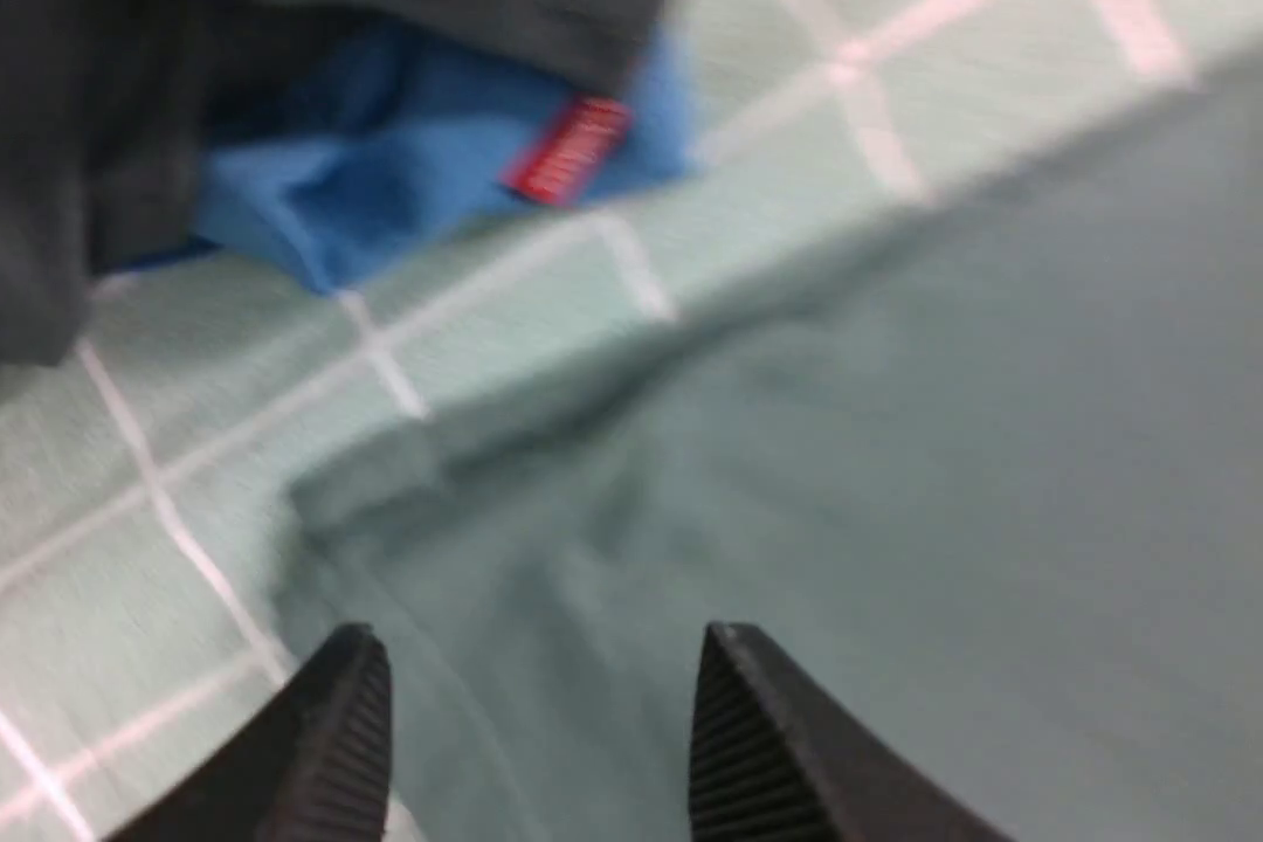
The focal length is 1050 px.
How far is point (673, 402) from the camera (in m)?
0.192
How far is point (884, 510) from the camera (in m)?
0.186
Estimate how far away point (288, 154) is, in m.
0.170
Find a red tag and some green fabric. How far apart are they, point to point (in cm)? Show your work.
Red tag: at (558, 165), depth ≈ 18.4 cm
Green fabric: at (917, 469), depth ≈ 18.5 cm
Gap in the image plane ≈ 8.2 cm
Depth gap = 18.5 - 18.4 = 0.1 cm
Straight-line distance = √(gap in the image plane² + depth gap²) = √(8.2² + 0.1²) = 8.2 cm
